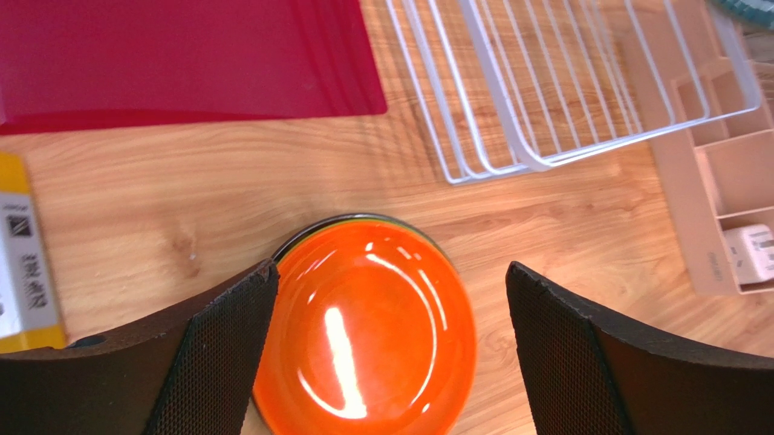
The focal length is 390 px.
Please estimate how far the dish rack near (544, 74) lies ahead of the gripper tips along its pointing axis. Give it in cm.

Estimated 30.4 cm.

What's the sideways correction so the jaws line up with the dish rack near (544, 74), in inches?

From here, 6.2 in right.

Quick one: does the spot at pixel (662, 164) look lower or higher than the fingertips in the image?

In the image, the spot at pixel (662, 164) appears higher than the fingertips.

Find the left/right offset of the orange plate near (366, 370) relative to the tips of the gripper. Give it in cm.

1.6 cm left, roughly.

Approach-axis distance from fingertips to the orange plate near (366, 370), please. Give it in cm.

0.7 cm in the pointing direction.

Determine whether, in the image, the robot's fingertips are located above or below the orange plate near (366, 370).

In the image, the robot's fingertips are above the orange plate near (366, 370).

